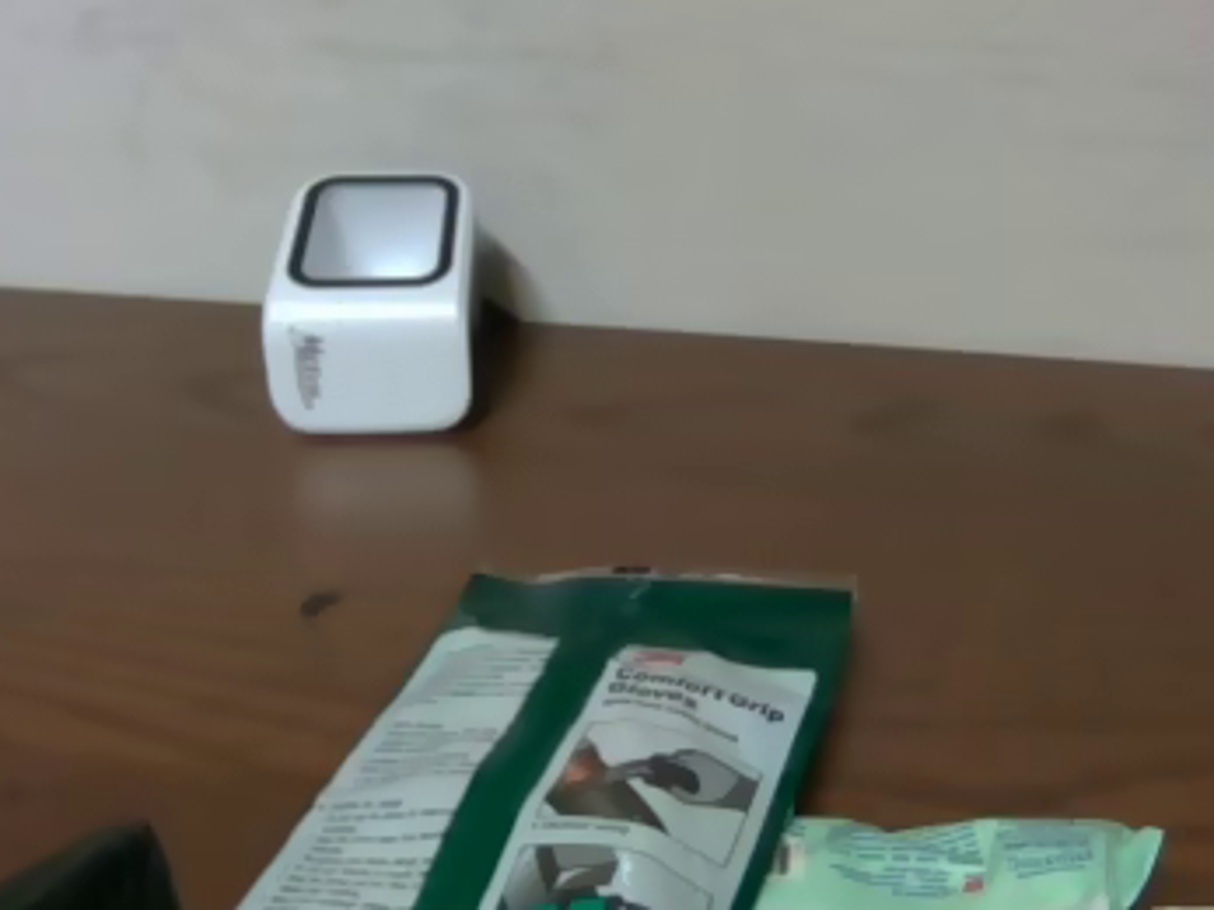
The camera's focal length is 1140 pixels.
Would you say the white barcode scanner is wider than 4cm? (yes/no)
Yes.

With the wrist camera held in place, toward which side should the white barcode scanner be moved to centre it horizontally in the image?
Right.

